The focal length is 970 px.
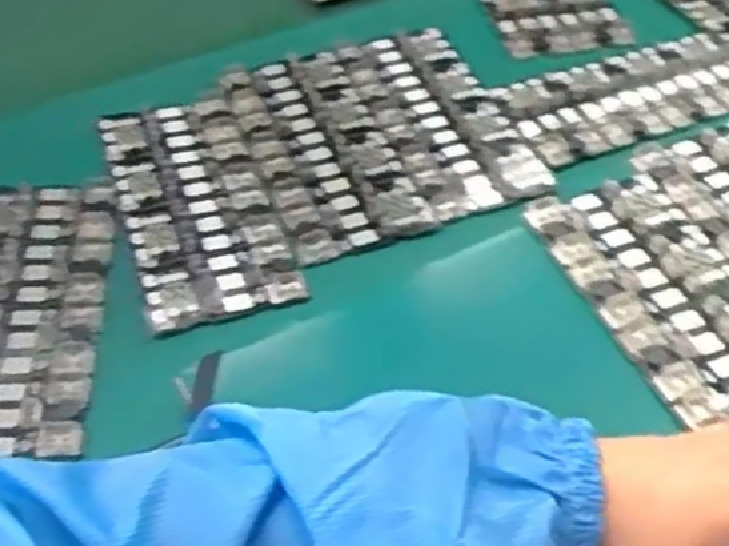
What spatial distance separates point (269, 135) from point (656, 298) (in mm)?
313

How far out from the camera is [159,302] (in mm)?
613

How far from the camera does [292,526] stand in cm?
41.8

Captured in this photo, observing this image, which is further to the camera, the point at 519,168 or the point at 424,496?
the point at 519,168

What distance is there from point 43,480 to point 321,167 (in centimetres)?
34.5

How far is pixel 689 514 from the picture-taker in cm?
41.6

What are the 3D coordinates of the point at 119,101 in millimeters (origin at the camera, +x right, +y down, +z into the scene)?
(-185, -130, 747)

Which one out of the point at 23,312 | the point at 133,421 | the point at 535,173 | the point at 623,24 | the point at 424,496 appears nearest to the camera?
the point at 424,496

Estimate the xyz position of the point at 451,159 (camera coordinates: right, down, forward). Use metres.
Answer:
(0.064, -0.084, 0.710)

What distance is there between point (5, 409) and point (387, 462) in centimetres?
25.5

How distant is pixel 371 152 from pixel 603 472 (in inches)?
13.77

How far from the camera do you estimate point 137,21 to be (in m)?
0.92

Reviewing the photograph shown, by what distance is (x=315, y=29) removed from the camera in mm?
839

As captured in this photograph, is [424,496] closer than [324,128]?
Yes

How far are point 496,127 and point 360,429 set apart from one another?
0.37 m

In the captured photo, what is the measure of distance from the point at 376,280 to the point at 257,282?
76 millimetres

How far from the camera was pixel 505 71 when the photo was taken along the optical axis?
790 mm

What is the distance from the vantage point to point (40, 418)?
553 mm

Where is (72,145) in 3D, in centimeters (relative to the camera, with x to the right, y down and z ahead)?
(-21.3, -9.3, 72.4)

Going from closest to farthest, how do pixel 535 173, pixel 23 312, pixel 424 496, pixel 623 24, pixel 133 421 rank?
1. pixel 424 496
2. pixel 133 421
3. pixel 23 312
4. pixel 535 173
5. pixel 623 24

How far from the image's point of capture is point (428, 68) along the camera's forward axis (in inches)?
31.00

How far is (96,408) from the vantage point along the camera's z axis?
1.836 ft

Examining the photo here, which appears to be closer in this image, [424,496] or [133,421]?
[424,496]
